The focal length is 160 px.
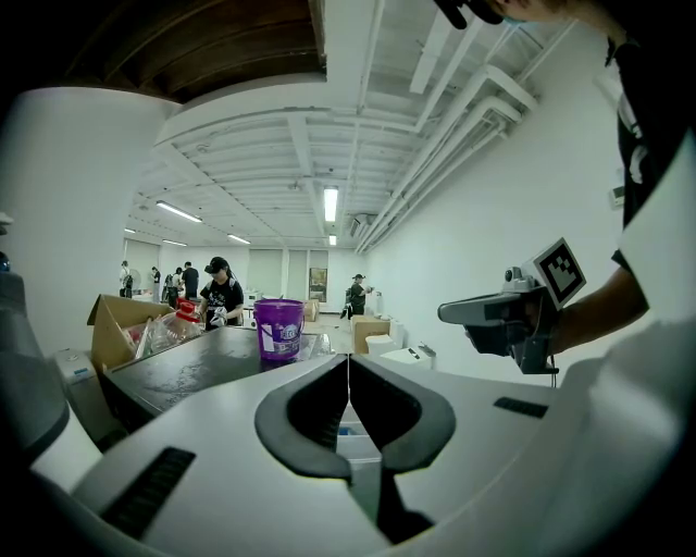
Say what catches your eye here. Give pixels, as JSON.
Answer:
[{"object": "drawer", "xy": [356, 437]}]

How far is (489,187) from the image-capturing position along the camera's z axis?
3.441 ft

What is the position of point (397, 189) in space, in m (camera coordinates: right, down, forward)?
(0.643, -1.117, 1.893)

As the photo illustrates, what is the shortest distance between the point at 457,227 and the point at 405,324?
1.794 metres

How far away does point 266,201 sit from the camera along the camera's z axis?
9.758 feet

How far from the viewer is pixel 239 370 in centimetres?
35.6

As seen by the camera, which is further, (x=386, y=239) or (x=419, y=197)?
(x=386, y=239)

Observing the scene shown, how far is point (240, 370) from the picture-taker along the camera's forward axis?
35.8cm

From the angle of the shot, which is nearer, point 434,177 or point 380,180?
point 434,177

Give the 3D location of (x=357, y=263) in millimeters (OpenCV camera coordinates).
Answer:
(317, -424, 4909)

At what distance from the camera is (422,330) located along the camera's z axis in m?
2.156

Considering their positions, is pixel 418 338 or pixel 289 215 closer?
pixel 418 338

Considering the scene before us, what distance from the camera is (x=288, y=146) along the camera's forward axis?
156.5 centimetres

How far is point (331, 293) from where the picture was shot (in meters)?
4.676

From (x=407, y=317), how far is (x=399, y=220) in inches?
68.77

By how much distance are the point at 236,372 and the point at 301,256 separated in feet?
14.942

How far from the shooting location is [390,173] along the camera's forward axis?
207.4 centimetres

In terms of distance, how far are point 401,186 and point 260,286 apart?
14.463ft
